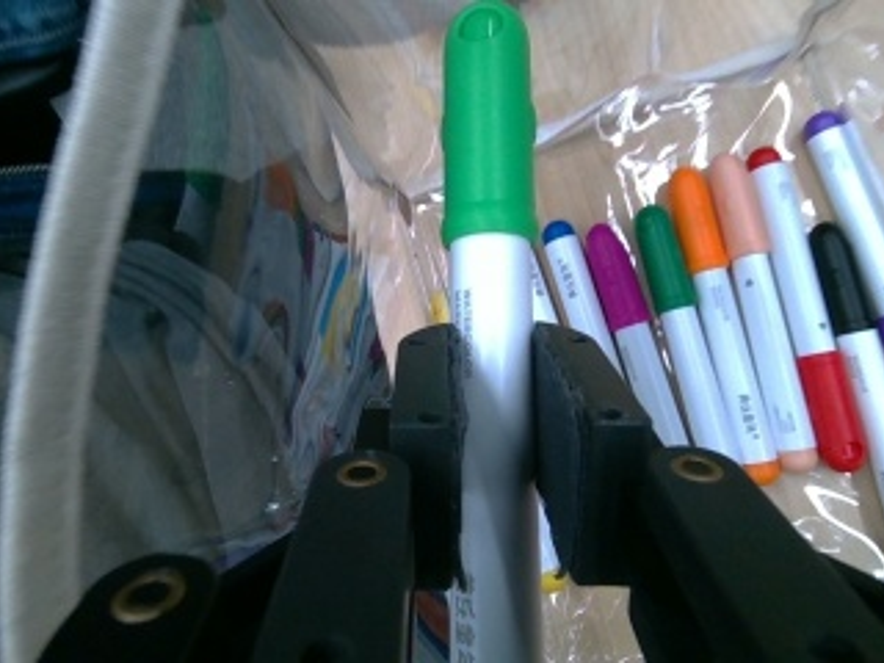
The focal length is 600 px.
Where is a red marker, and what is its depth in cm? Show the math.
Pixel: (827, 382)
Edges: (767, 146), (848, 471)
Span in the image = √((848 − 767)² + (471 − 146)²) = 335 px
Physical span ≈ 13.4 cm
Depth = focal length × physical span ÷ span in the image = 600 × 13.4 ÷ 335 = 24.0 cm
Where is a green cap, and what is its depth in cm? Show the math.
Pixel: (672, 285)
Edges: (650, 205), (676, 307)
Span in the image = √((676 − 650)² + (307 − 205)²) = 105 px
Physical span ≈ 4.5 cm
Depth = focal length × physical span ÷ span in the image = 600 × 4.5 ÷ 105 = 25.7 cm
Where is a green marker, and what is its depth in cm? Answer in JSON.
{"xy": [487, 114], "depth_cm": 10.8}
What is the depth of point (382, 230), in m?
0.287
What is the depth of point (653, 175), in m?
0.269
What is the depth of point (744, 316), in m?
0.245
